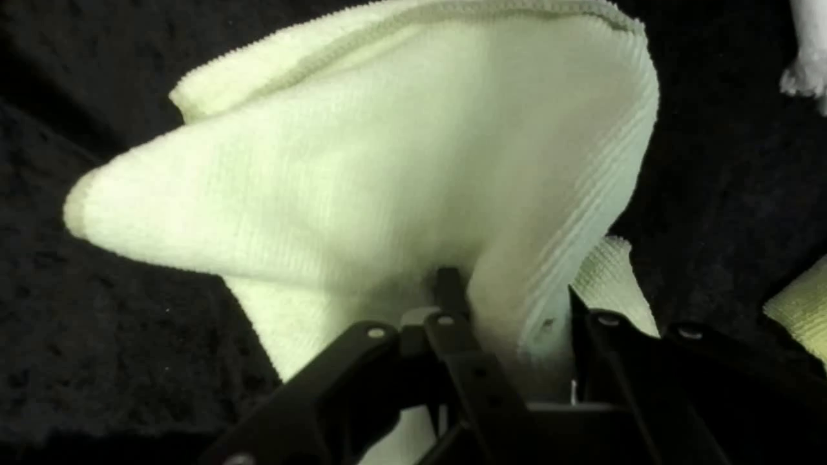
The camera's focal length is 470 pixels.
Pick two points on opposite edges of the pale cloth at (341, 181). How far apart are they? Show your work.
Actual size ≈ 14.9 cm
Edges: (108, 163), (627, 204)
Size in the image = √((627 - 108)² + (204 - 163)²) = 521 px
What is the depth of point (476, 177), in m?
0.15
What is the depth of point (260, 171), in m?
0.14
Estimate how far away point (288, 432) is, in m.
0.09
